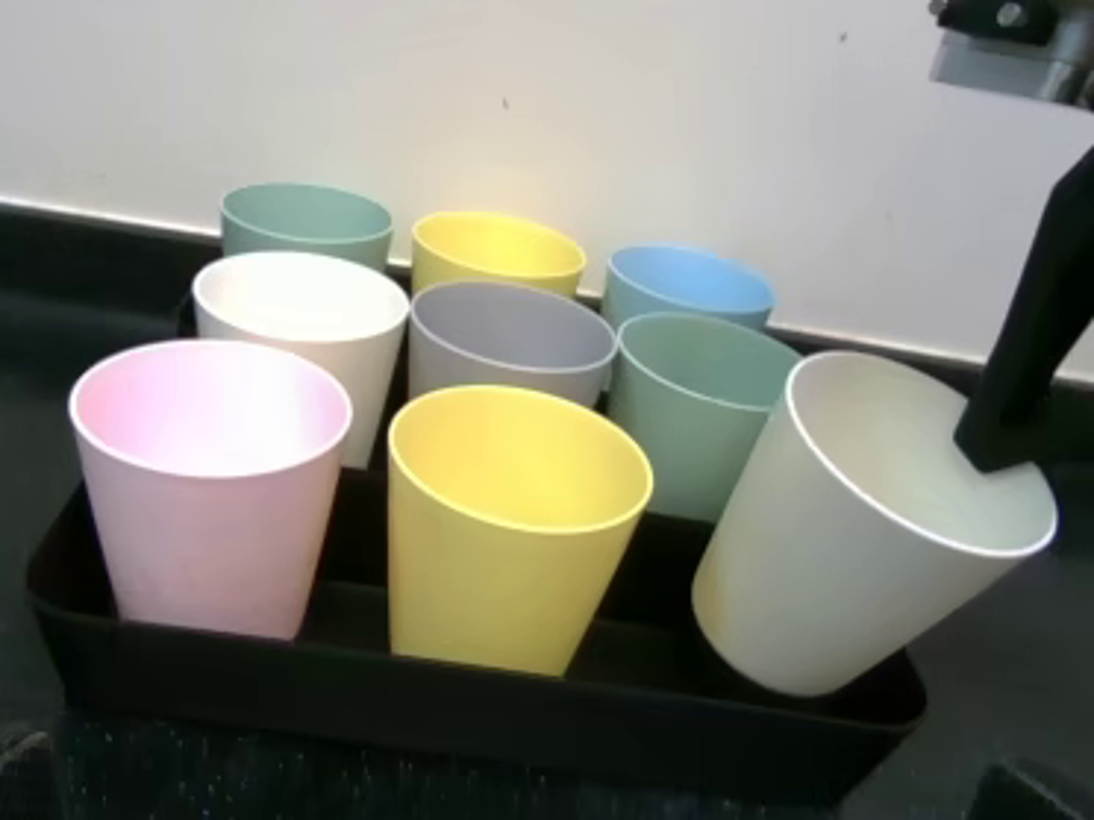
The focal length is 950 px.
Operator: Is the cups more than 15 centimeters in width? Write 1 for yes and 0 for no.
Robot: 0
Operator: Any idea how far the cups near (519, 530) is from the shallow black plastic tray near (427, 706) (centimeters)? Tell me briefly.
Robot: Around 6.4 centimeters, point to point.
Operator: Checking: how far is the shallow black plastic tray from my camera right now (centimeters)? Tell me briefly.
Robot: Somewhere near 27.6 centimeters.
